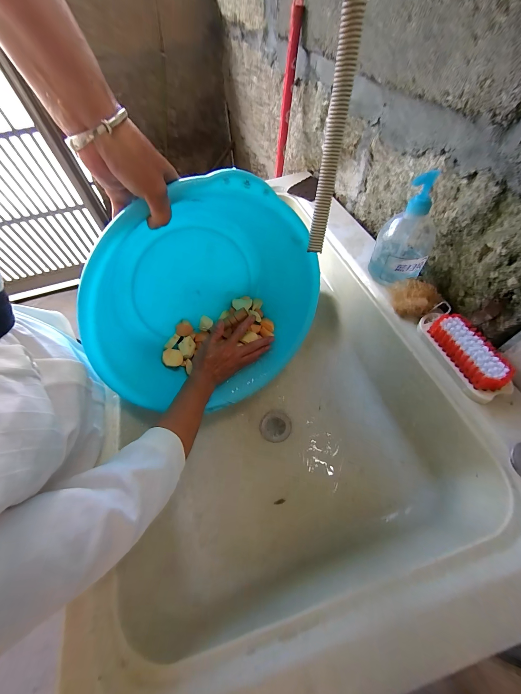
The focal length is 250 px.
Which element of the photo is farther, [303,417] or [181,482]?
[303,417]

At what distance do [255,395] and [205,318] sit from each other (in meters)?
0.21

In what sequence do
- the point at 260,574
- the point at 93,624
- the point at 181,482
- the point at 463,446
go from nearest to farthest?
the point at 93,624 < the point at 463,446 < the point at 260,574 < the point at 181,482

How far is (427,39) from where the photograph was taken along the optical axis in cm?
31.8

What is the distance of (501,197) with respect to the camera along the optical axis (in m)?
0.32

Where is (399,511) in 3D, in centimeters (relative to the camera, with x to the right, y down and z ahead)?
(22.2, 26.3, 40.8)

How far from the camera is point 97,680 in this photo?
0.23 meters

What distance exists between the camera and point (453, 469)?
0.36 m

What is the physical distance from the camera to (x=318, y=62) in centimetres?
52.0

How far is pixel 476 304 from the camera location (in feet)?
1.24

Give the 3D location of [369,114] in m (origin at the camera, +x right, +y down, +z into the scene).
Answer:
(0.197, -0.419, 0.459)

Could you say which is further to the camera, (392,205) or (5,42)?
(392,205)

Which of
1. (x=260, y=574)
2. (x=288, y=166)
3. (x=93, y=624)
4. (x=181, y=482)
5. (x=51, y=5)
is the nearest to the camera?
(x=51, y=5)

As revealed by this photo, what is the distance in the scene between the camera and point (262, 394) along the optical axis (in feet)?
1.92

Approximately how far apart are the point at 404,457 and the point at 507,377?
0.712 ft

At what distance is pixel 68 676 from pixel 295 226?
0.53 metres

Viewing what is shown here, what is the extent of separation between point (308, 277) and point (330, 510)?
16.02 inches

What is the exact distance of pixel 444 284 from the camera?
417 mm

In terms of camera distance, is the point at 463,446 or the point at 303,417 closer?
the point at 463,446

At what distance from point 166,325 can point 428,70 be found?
1.735 feet

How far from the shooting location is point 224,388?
1.654ft

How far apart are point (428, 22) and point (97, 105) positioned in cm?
41.2

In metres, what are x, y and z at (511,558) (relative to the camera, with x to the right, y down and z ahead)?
(0.244, 0.205, 0.247)
